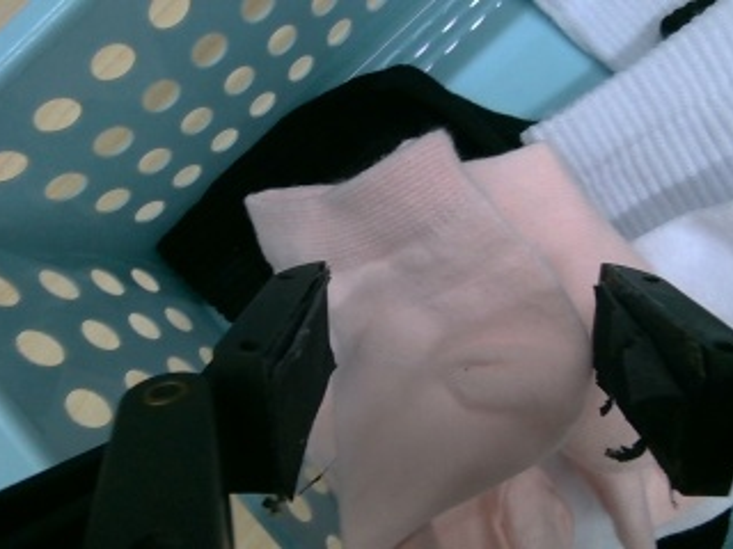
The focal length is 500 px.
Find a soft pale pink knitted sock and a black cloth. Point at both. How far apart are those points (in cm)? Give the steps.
Soft pale pink knitted sock: at (459, 341), depth ~ 11.1 cm
Black cloth: at (383, 108), depth ~ 14.3 cm
Gap in the image plane ~ 6.6 cm
Depth gap = 14.3 - 11.1 = 3.2 cm
Total distance = sqrt(gap in the image plane**2 + depth gap**2) = sqrt(6.6**2 + 3.2**2) = 7.3 cm
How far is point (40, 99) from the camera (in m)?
0.092
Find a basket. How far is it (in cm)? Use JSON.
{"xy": [115, 94], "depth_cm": 10.3}
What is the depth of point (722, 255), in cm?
12.8
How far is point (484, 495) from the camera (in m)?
0.129
